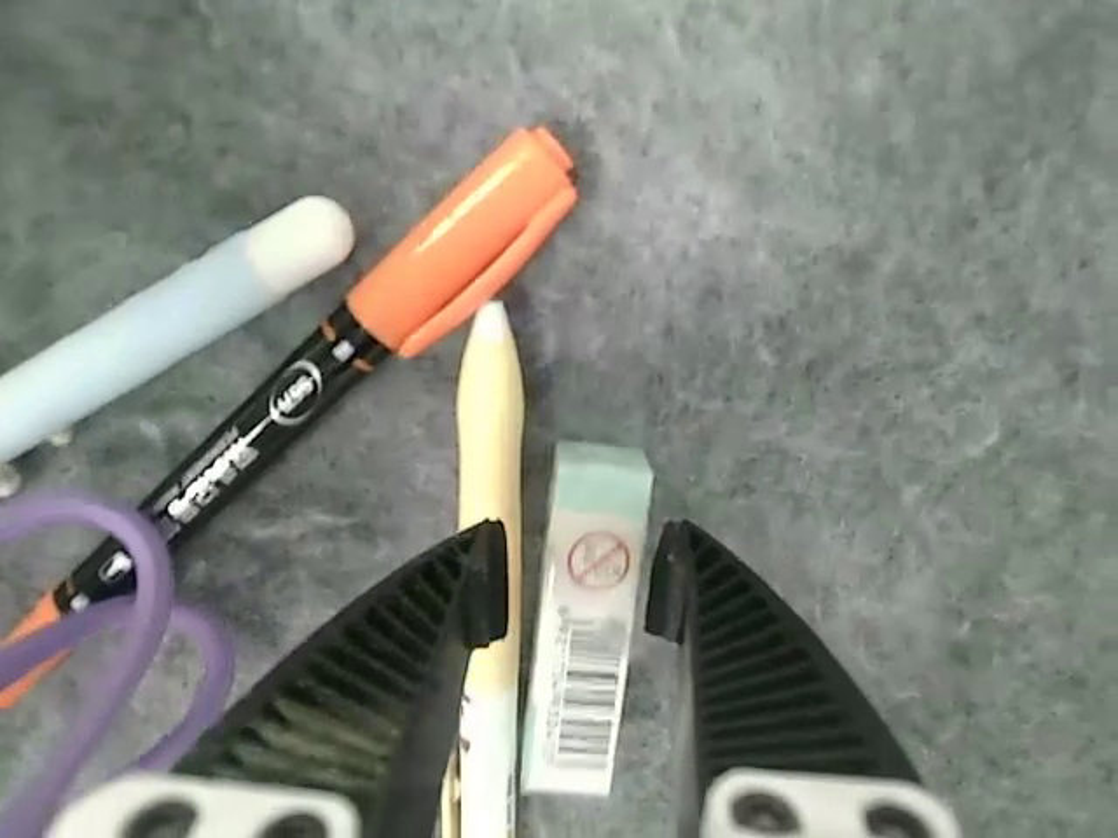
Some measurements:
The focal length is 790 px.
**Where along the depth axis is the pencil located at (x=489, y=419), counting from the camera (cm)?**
13 centimetres

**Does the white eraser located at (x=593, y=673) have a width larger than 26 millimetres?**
Nope

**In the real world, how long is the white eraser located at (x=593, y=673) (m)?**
0.06 metres

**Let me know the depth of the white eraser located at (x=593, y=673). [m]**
0.13 metres

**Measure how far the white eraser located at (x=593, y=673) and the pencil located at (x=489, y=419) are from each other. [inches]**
2 inches

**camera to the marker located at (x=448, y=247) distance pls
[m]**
0.12 metres

